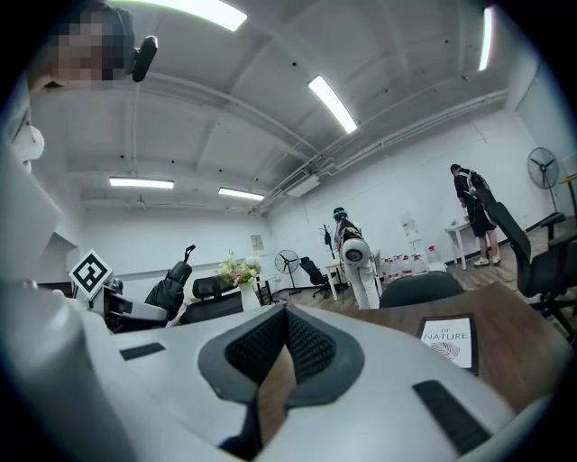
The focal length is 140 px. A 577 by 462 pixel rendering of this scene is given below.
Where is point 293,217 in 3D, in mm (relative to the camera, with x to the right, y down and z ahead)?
(152, -579, 4258)

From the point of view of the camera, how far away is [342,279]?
3083 mm

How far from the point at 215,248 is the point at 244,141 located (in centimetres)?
275.8

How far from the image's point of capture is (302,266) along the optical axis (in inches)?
128.60

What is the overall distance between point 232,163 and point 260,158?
64.6cm

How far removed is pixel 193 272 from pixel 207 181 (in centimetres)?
220.0

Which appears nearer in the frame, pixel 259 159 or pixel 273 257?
pixel 259 159

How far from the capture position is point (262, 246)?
465.0cm

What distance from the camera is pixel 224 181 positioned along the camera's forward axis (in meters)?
2.88

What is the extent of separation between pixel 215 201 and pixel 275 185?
71.18 inches

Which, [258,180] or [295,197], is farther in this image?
[295,197]

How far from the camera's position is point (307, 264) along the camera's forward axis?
3315 millimetres

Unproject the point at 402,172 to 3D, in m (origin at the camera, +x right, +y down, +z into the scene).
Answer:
(2.350, -1.313, 2.187)

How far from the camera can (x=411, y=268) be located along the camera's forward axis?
1.84m

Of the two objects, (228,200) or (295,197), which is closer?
(228,200)

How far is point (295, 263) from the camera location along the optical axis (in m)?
4.08

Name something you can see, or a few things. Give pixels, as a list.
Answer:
- umbrella (171, 287)

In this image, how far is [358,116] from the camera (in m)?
2.21
